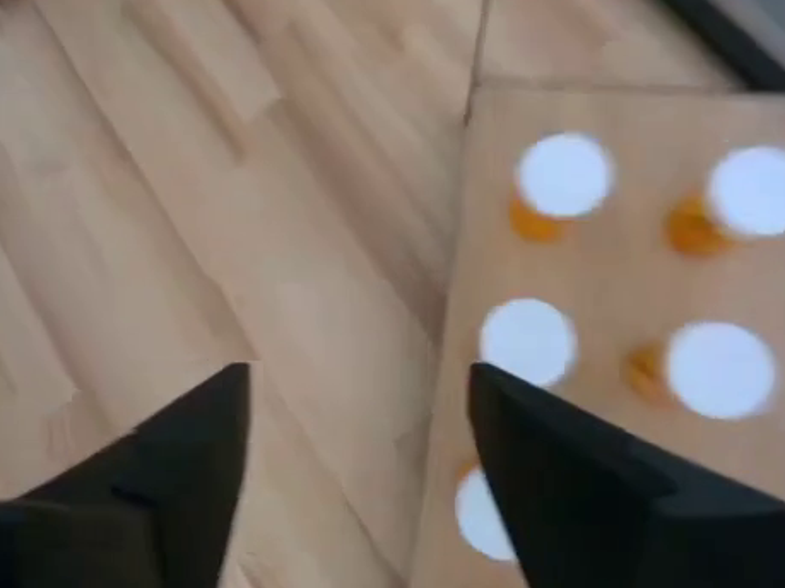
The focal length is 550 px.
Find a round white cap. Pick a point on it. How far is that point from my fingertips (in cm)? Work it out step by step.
Where the fingertips would meet: pixel (366, 383), depth ≈ 10.9 cm
Round white cap: pixel (765, 188), depth ≈ 25.9 cm
Ahead = object depth − fingertip depth = 25.9 − 10.9 = 15.0 cm
Right of the fingertips ≈ 20.4 cm
Down from the fingertips ≈ -6.6 cm
Straight-line distance = √(ahead² + right² + down²) = √(15.0² + 20.4² + (-6.6)²) = 26.2 cm
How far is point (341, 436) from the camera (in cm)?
38.9
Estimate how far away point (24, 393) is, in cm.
44.2
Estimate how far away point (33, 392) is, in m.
0.44
